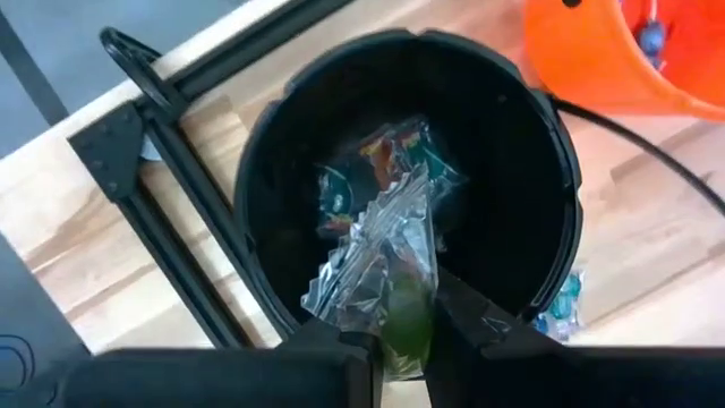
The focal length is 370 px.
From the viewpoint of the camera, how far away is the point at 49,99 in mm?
1107

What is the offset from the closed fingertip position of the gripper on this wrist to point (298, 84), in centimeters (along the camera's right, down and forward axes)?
(-4.2, -7.7, 6.3)

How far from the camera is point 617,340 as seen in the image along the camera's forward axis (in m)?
0.340

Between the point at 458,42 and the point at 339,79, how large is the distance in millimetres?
68

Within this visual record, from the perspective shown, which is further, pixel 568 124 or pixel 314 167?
pixel 568 124

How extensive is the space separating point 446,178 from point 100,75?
1234 millimetres

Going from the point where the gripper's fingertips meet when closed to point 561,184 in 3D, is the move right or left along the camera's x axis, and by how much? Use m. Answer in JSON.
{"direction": "right", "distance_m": 0.089}

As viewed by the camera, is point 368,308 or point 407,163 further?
point 407,163

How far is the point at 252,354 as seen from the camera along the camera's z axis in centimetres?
3.5

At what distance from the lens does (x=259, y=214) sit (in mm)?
207

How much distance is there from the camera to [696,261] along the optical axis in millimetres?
328

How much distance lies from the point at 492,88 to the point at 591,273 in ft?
0.755

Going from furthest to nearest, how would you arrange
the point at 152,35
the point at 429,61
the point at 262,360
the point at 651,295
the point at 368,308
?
1. the point at 152,35
2. the point at 651,295
3. the point at 429,61
4. the point at 368,308
5. the point at 262,360

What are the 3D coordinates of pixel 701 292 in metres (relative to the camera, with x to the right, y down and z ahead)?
(0.308, 0.078, 0.333)

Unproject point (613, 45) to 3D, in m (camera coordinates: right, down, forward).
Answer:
(0.122, -0.080, 0.179)

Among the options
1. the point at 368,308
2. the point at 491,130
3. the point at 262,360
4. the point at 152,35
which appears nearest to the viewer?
the point at 262,360

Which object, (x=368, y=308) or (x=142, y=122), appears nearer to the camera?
(x=368, y=308)

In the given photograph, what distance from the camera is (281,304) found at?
200mm

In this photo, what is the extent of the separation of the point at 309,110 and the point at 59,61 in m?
1.297

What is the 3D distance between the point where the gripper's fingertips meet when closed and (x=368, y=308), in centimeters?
3.8

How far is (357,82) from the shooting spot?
22.0cm

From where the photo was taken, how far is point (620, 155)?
0.314 m

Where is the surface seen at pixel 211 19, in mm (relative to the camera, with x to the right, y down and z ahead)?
(-456, -554, 1074)

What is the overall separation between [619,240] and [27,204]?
20.58 inches

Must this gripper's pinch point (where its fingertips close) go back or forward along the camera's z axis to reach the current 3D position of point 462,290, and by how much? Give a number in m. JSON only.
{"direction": "back", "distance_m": 0.029}

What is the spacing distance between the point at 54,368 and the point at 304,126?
1522 mm

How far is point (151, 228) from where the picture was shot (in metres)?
0.302
